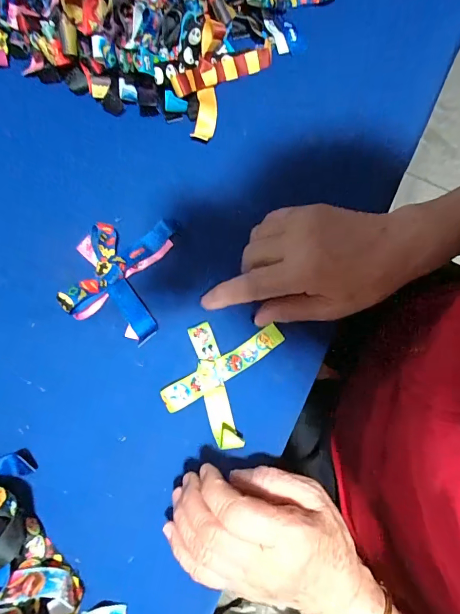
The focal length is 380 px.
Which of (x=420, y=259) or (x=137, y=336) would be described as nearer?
(x=420, y=259)

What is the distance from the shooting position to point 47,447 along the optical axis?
0.328 m

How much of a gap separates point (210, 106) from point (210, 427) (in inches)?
13.19

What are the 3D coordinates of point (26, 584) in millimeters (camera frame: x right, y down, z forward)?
(-156, 212, 289)

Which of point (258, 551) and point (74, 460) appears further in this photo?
point (74, 460)

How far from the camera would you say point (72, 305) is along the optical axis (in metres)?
0.326

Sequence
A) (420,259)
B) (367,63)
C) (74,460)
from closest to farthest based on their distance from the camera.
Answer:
(420,259) → (74,460) → (367,63)

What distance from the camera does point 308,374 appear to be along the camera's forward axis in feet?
1.139

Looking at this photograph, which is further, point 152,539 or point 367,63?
point 367,63

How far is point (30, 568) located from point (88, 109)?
438mm

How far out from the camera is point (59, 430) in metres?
0.331

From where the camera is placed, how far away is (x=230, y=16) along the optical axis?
0.431 meters

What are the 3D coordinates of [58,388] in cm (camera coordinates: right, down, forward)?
(-15.6, 7.4, 34.3)

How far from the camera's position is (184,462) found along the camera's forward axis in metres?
0.325

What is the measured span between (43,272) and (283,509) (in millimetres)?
307

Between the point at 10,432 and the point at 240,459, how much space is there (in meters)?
0.204

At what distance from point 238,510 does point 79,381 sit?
183 millimetres

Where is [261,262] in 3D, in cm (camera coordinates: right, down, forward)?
(2.6, -3.6, 30.8)

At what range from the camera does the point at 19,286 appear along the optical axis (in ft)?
1.243

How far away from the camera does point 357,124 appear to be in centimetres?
65.0

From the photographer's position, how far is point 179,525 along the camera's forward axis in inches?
10.77

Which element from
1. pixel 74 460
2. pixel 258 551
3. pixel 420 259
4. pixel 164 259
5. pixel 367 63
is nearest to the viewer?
pixel 258 551

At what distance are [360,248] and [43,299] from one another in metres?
0.293
